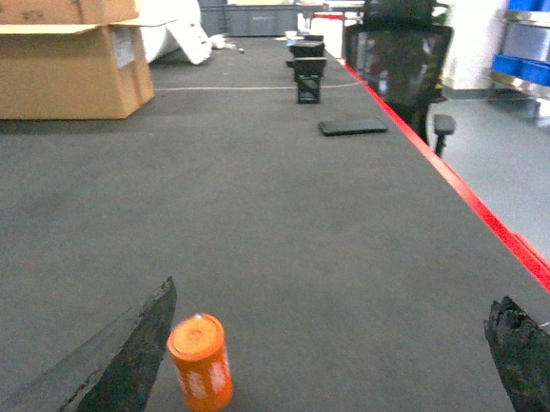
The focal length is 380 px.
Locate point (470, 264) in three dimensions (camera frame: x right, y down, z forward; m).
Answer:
(0.264, 0.080, 0.507)

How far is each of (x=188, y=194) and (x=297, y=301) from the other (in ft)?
1.112

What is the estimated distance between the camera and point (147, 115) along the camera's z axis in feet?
3.757

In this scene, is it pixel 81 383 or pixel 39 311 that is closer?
pixel 81 383

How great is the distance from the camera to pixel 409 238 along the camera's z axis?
0.568 metres

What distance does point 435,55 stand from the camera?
173.5cm

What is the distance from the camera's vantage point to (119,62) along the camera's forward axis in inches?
42.10

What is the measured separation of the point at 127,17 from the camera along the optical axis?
1.128 metres

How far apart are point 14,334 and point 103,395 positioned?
450 mm

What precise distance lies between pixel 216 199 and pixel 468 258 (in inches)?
16.45

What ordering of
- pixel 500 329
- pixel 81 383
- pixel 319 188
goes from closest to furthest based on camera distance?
pixel 81 383, pixel 500 329, pixel 319 188

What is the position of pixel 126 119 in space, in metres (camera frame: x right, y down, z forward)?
(-0.429, -0.251, 1.119)

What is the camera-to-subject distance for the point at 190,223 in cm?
62.1

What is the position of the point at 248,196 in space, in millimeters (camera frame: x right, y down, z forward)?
(-47, -17, 699)

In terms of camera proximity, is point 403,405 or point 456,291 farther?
point 456,291

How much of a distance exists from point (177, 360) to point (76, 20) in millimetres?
1031

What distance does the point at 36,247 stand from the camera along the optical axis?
0.572m

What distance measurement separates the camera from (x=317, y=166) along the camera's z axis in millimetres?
806

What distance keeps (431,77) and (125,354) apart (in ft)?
6.389

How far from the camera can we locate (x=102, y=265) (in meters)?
0.528

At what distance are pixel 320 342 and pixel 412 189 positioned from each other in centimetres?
40.8

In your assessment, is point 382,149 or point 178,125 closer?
point 382,149

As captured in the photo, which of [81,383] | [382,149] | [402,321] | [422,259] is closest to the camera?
[81,383]
